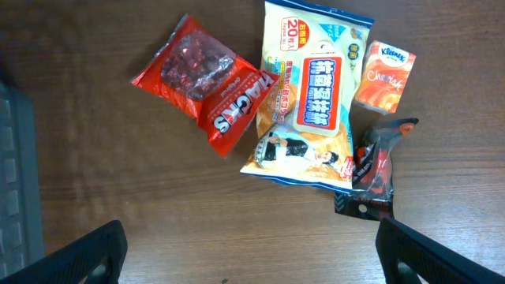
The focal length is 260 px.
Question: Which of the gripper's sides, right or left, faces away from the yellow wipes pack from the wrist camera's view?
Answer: left

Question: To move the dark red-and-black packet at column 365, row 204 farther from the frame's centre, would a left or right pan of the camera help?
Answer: left

